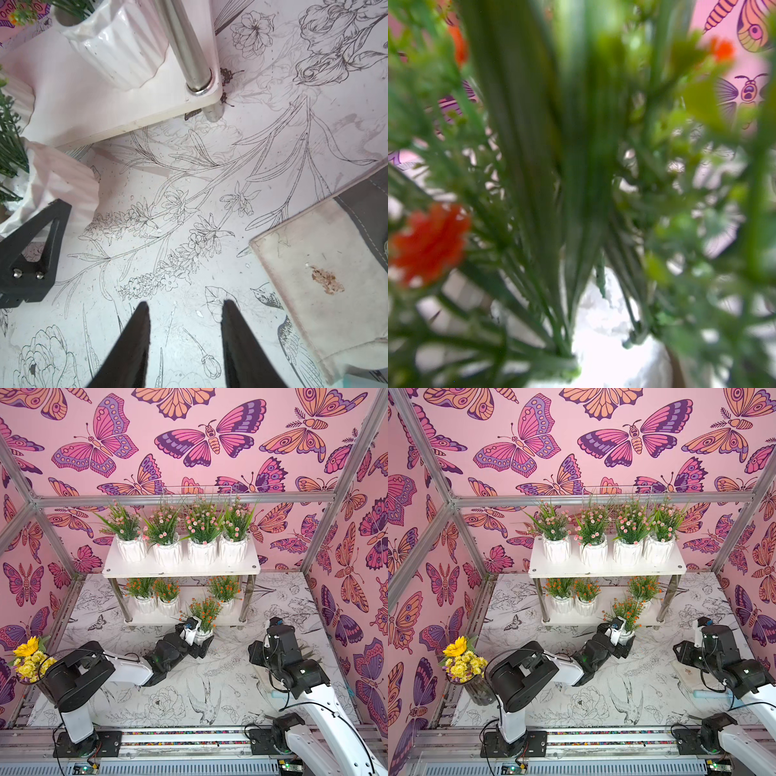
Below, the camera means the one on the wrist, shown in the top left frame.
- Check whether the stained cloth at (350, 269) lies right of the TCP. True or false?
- true
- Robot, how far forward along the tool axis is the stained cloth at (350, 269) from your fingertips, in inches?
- 3.5 in
